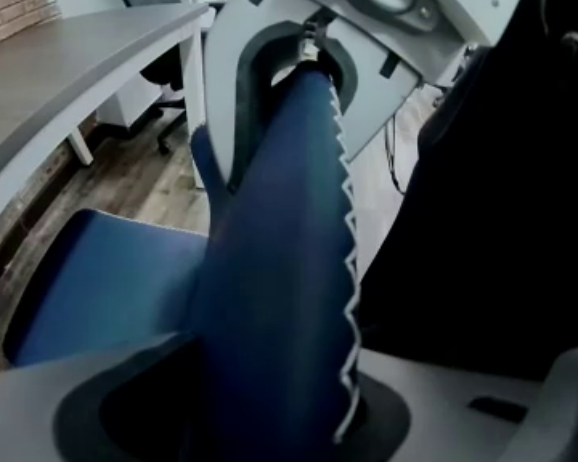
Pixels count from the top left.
How far into the scene is point column 158, row 122, counting from the camera? Round it. Answer in a sentence.
Answer:
The depth is 122 cm.
How far does point column 158, row 122 sit from point column 109, row 196? Round it. Tell me briefly.
Answer:
Around 60 cm, point to point.
quick check: point column 69, row 40 or point column 297, row 172 closer to cam? Answer in a sentence.
Answer:
Point column 297, row 172 is nearer the lens.
How much distance separates the camera from point column 219, row 74? Round it. Tell me briefly.
Answer:
Roughly 10 cm from the viewpoint.
Which is the more distant of point column 100, row 361 and point column 164, row 175? Answer in a sentence.
Answer:
I'd go with point column 164, row 175.
Point column 100, row 361 and point column 297, row 172: distance? Round it. Answer in a sentence.
Answer:
It comes to 11 cm.
How far from point column 219, row 74 is point column 164, row 175? Round it. Tell me briefly.
Answer:
roughly 110 cm
